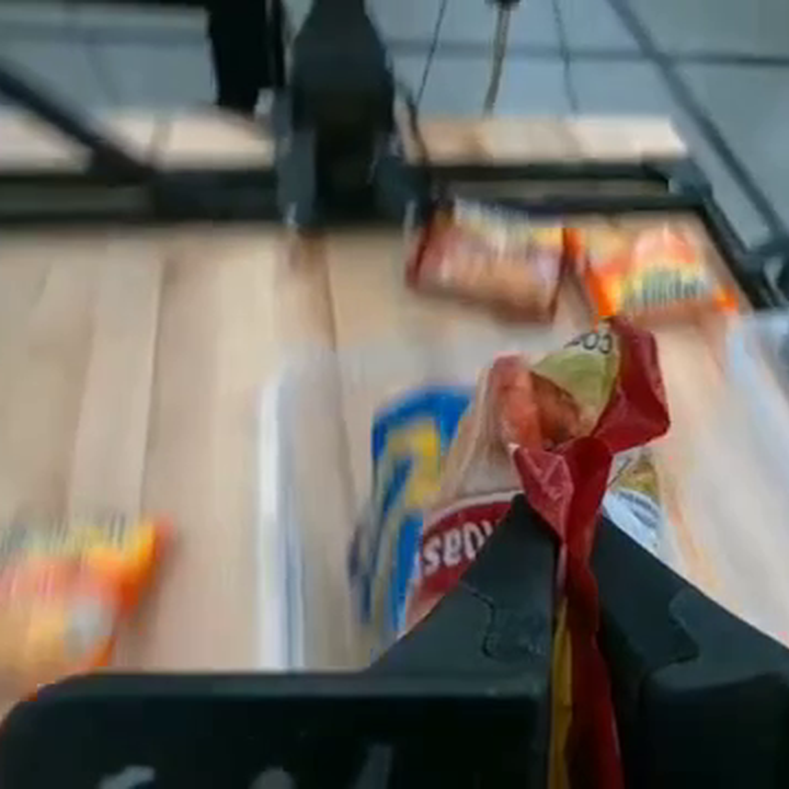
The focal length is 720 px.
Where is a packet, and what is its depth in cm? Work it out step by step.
Position in the image: (489, 253)
Opposite edges: (420, 239), (561, 278)
Size in pixels = √((561 − 420)² + (278 − 239)²) = 146 px
Physical size ≈ 13.0 cm
Depth = focal length × physical size ÷ size in pixels = 720 × 13.0 ÷ 146 = 64.1 cm
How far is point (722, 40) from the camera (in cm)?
310.8
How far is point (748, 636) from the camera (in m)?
0.064
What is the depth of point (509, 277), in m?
0.615
